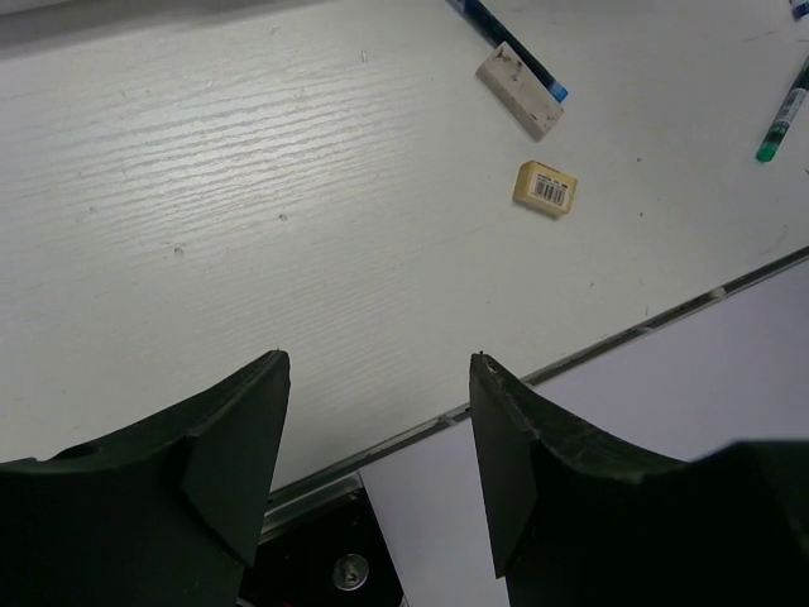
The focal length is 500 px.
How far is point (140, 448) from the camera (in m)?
0.077
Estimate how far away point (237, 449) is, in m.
0.103
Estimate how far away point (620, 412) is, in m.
0.319
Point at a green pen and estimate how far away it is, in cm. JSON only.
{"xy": [788, 113], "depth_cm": 34.6}
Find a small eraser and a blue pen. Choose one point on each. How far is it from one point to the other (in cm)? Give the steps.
Small eraser: pixel (503, 72), depth ≈ 27.9 cm
Blue pen: pixel (487, 24), depth ≈ 28.1 cm
Difference in the image plane ≈ 3.0 cm
Depth difference = 28.1 − 27.9 = 0.2 cm
Total distance = √(difference in the image plane² + depth difference²) = √(3.0² + 0.2²) = 3.0 cm
